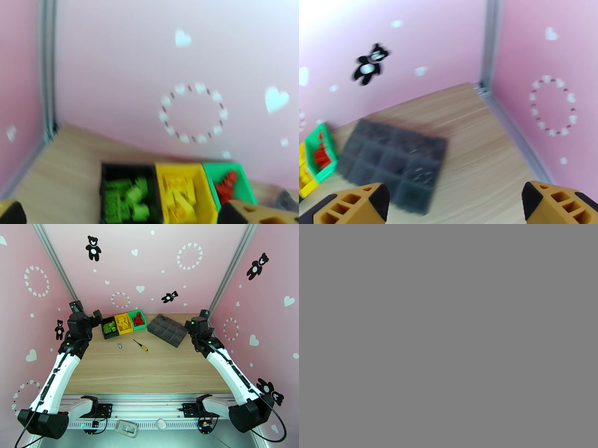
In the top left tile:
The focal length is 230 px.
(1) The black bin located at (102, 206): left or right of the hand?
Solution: Left.
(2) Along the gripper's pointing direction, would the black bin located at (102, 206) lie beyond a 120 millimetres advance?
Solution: Yes.
